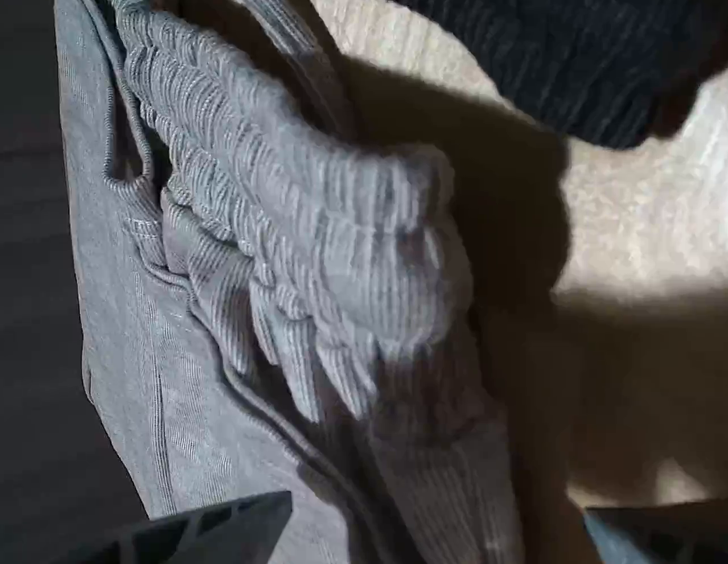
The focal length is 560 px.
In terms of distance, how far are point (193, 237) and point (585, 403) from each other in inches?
4.18

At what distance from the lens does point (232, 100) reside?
0.423 ft

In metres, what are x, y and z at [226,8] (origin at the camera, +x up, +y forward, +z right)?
(0.081, 0.170, -0.042)

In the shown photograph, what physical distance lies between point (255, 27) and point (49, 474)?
1.501m

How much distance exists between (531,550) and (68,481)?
156.8cm

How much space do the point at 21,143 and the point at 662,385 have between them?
1.052 metres

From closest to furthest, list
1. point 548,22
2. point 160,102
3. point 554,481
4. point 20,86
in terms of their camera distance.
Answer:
point 548,22, point 554,481, point 160,102, point 20,86

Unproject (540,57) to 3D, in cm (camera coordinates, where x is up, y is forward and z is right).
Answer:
(2.9, 6.8, 2.1)

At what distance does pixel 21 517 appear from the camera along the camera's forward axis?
136.1cm

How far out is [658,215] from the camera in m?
0.079

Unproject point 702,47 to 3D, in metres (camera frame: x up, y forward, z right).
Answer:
(0.028, 0.058, 0.038)

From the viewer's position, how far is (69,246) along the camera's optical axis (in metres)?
1.059

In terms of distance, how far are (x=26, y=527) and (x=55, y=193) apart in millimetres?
950

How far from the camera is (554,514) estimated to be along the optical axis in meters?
0.109

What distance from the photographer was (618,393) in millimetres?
91

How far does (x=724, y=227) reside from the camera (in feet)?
0.233

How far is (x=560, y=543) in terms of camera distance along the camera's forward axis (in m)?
0.109

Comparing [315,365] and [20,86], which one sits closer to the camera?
[315,365]

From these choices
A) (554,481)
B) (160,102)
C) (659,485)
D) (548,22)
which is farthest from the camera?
(160,102)

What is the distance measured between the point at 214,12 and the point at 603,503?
17.5 cm

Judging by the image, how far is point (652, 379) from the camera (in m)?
0.085

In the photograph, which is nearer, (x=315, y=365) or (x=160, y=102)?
(x=315, y=365)

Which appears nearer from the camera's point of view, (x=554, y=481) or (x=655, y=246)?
(x=655, y=246)
